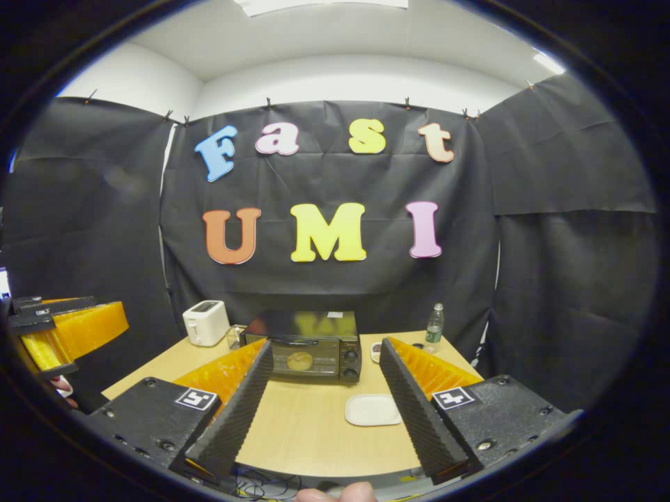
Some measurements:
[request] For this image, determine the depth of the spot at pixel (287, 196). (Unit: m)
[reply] Maybe 1.023 metres.
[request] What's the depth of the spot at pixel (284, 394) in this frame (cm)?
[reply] Close to 51.1 centimetres.
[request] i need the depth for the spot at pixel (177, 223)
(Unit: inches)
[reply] Close to 36.3 inches.
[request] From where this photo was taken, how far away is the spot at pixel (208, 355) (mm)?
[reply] 643 millimetres or so.
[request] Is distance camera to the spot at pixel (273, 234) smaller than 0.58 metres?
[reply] No
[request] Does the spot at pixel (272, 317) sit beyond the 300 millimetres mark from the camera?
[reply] Yes
